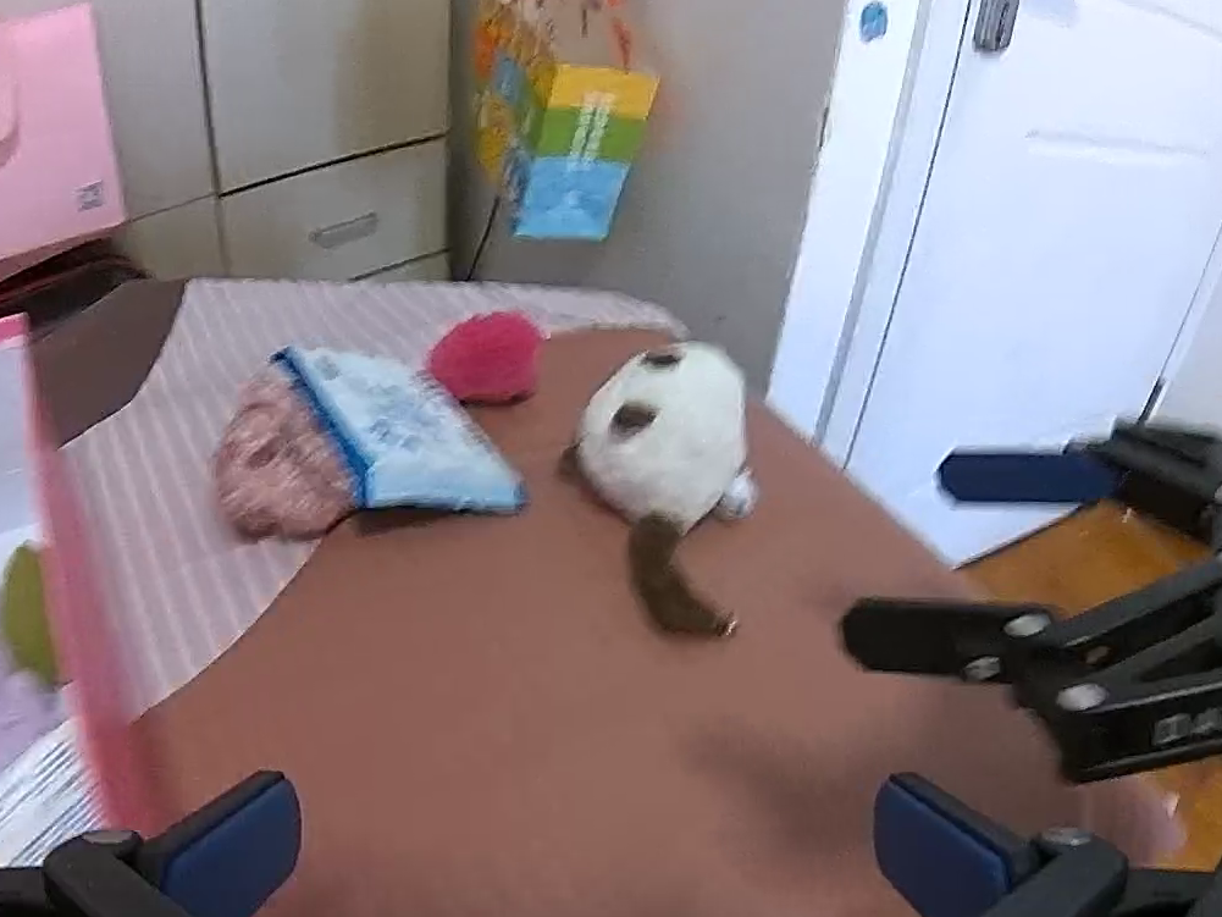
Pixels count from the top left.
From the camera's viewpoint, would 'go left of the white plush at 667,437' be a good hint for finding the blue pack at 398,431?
Yes.
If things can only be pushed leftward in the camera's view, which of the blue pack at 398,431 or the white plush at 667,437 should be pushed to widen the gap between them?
The blue pack.
